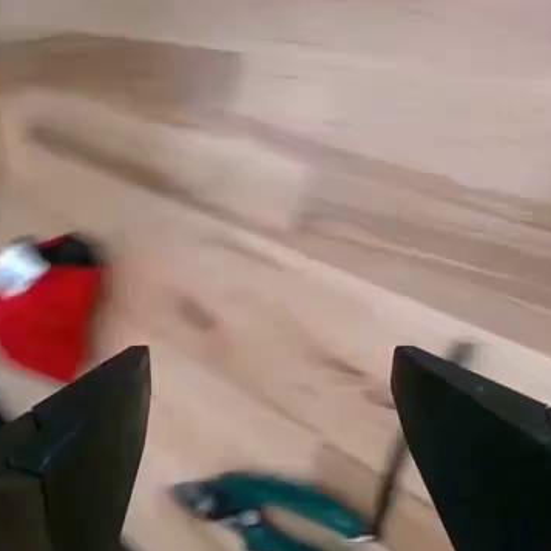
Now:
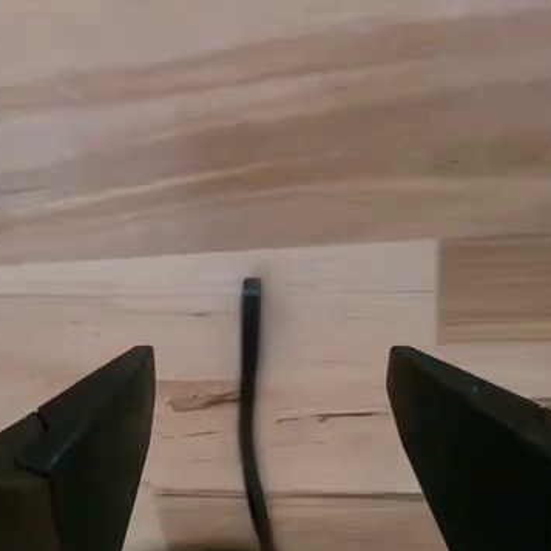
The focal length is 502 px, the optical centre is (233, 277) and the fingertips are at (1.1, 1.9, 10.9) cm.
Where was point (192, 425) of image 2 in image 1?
[371, 413]
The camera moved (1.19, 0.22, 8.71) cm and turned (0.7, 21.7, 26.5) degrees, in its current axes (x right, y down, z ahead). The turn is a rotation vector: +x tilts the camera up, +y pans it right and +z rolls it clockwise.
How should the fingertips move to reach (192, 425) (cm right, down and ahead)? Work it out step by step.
Match in image 1: (371, 413)
Lens distortion: small
With the camera's turn undone = (371, 413) rotated by (-0.7, -21.7, -26.5) degrees = (229, 382)
Disparity in y = 382 - 425 = -43 px
Pixels from centre = 382 - 277 = 105 px
Depth = (focal length * move down - pixels from centre * move ahead) / disparity = (502 * 0.22 - 105 * 8.71) / (-43) = (110.44 - 914.55) / (-43) = -804.11 / (-43) = 18.7 cm
Right of the camera = (x - centre x) * depth / focal length = (192 - 233) * 18.7 / 502 = -1.5 cm
Down from the camera = (y - centre y) * depth / focal length = (425 - 277) * 18.7 / 502 = 5.5 cm
From the fingertips = (right, down, depth) - fingertips = (-1.5, 5.5, 18.7) - (1.1, 1.9, 10.9) = (-2.6, 3.6, 7.8) cm
Between the fingers? no
